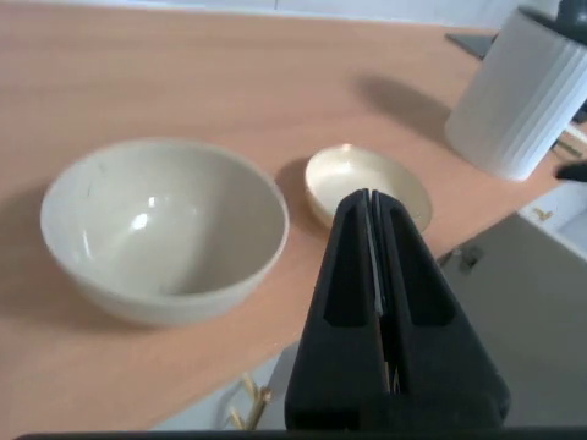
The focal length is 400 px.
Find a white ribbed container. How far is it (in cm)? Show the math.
Position in the image: (522, 91)
Edge pixels: (485, 56), (569, 121)
Size in the image = √((569 − 485)² + (121 − 56)²) = 106 px
Actual size ≈ 13.7 cm
Depth = focal length × actual size / size in the image = 400 × 13.7 / 106 = 51.7 cm
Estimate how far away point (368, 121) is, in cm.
57.1
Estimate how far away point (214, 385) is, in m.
0.267
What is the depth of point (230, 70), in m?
0.544
